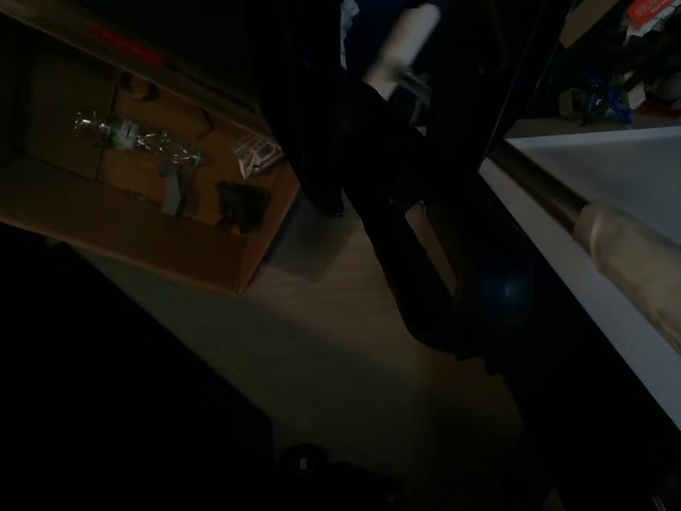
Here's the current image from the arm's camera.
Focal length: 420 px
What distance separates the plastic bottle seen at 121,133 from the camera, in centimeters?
64.6cm or so.
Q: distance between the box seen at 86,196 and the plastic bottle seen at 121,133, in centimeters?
About 11.8cm.
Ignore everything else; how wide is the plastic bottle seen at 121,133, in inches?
About 1.8in across.
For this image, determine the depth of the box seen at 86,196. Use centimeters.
Depth: 66.9cm.
